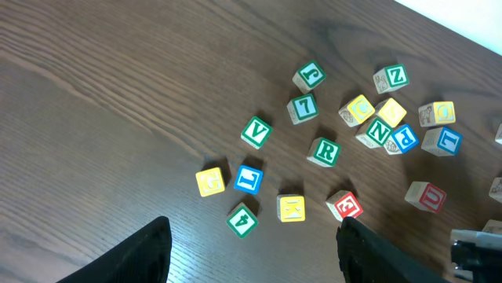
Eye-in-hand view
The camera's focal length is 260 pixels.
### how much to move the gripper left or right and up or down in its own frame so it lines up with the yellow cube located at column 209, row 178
0.053 m left, 0.107 m down.

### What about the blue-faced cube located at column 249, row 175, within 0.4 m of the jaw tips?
Yes.

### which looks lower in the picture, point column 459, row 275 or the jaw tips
Point column 459, row 275.

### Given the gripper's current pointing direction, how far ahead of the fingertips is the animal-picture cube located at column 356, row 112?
0.250 m.

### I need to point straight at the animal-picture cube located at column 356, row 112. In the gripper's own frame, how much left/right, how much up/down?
0.138 m right, 0.042 m down.

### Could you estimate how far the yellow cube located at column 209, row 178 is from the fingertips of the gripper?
0.227 m.

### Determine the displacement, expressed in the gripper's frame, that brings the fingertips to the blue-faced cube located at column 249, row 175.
0.004 m left, 0.106 m down, 0.197 m forward.

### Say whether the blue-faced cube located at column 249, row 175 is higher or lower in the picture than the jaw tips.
Higher.

